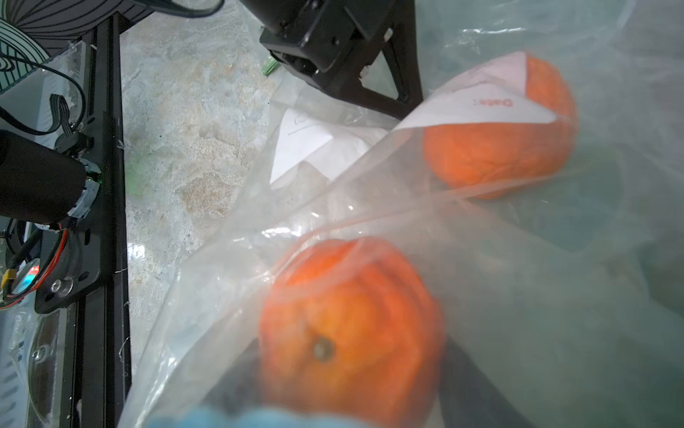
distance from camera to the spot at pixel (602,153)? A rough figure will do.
The camera is 143 mm from the spot at pixel (602,153).
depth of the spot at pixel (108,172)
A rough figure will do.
About 243 mm from the camera.
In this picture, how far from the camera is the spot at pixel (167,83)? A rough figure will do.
Depth: 278 mm.
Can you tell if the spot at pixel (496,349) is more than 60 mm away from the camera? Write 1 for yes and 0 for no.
1
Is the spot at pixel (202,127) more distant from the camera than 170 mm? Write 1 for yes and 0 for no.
1
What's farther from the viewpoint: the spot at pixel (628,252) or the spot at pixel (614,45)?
It would be the spot at pixel (614,45).
